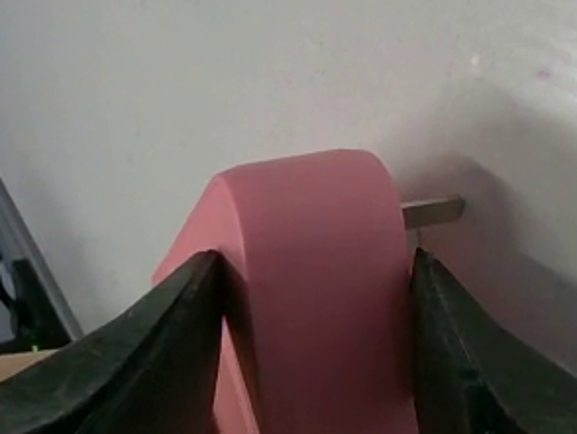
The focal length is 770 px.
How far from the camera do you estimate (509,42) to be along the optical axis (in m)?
0.134

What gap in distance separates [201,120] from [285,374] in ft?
0.476

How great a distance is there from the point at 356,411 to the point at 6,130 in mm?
498

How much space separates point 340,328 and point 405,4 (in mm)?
69

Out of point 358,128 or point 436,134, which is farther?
point 358,128

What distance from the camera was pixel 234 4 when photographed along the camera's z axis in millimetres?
223

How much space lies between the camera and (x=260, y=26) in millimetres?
213

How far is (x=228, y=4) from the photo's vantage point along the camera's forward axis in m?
0.225

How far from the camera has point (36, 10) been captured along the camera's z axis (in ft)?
1.390

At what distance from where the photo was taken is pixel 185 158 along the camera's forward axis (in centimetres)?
28.2

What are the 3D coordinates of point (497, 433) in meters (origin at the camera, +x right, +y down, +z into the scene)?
(0.019, 0.019, 0.069)

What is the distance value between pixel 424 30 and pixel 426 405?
0.080 metres

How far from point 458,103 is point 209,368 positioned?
6.9cm

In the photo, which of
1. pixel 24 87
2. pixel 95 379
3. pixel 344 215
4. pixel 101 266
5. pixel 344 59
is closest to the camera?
pixel 95 379

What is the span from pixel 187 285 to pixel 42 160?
0.395 metres

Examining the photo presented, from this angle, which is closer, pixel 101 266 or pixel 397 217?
pixel 397 217

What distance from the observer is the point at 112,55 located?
1.074 ft

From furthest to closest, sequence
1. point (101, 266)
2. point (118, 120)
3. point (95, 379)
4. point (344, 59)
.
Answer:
1. point (101, 266)
2. point (118, 120)
3. point (344, 59)
4. point (95, 379)

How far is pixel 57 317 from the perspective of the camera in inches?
20.76

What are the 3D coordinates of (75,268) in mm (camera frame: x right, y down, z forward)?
(-126, 30, 472)

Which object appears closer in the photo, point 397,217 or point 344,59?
point 397,217

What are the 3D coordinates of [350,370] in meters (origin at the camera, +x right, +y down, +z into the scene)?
(0.011, 0.026, 0.134)

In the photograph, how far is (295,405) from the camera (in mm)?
134
